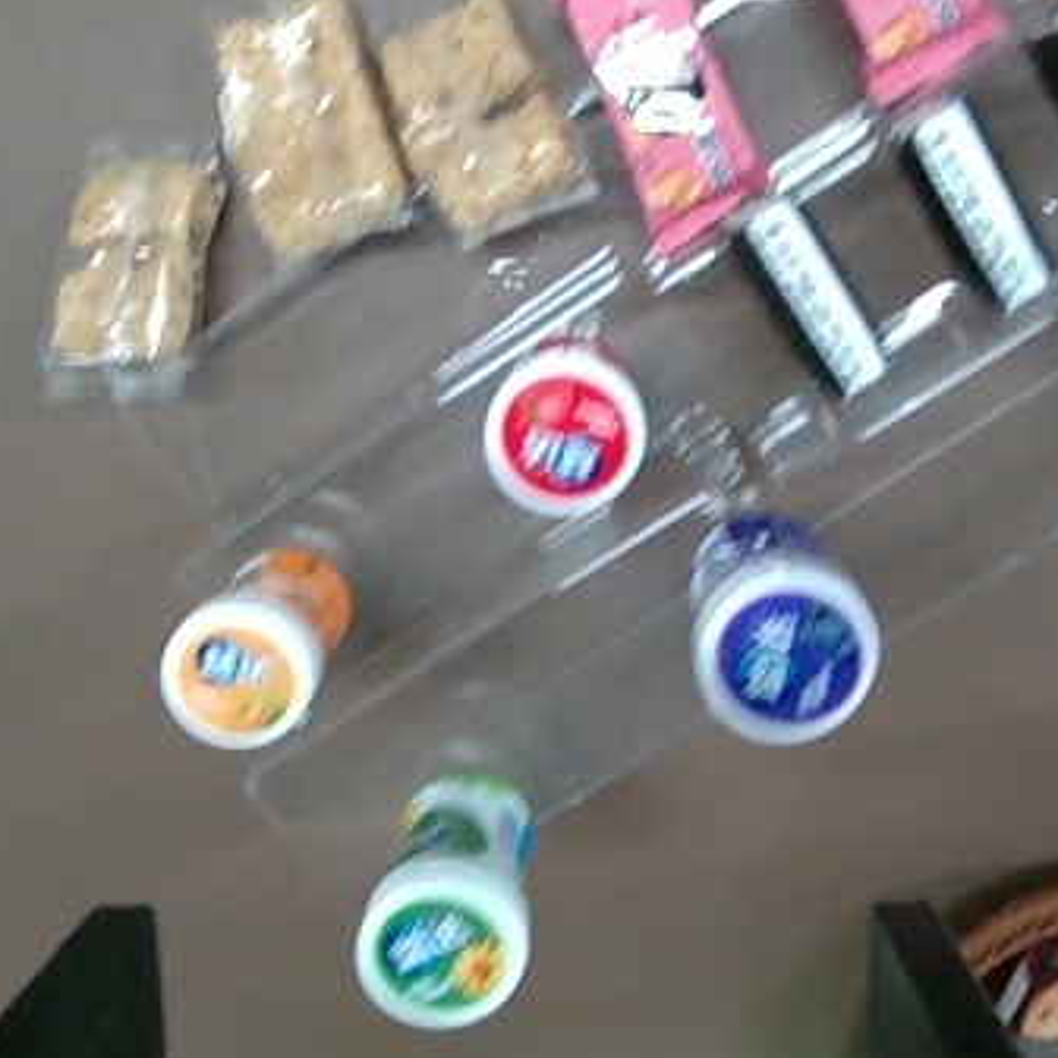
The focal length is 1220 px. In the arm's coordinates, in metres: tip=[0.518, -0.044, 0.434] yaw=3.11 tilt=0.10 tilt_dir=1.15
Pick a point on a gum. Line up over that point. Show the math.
Gum: at (448, 939)
Spot straight below the gripper: (606, 482)
Offset right in the image ~ -0.051 m
Offset up in the image ~ -0.139 m
Image right, in the arm's axes = (cos(yaw), sin(yaw)) = (cos(3.11), sin(3.11)) = (-1.000, 0.032)
Image up, in the arm's axes = (-sin(yaw), cos(yaw)) = (-0.032, -1.000)
Move = offset right * image right + offset up * image up = -0.051 * (-1.000, 0.032) + (-0.139) * (-0.032, -1.000) = (0.055, 0.137) m
Goal = tip + move = (0.518, -0.044) + (0.055, 0.137) = (0.573, 0.093) m
Distance to move = sqrt(0.055**2 + 0.137**2) = 0.148 m
Lined up before the move (within 0.02 m)? 0.148 >= 0.02, so no
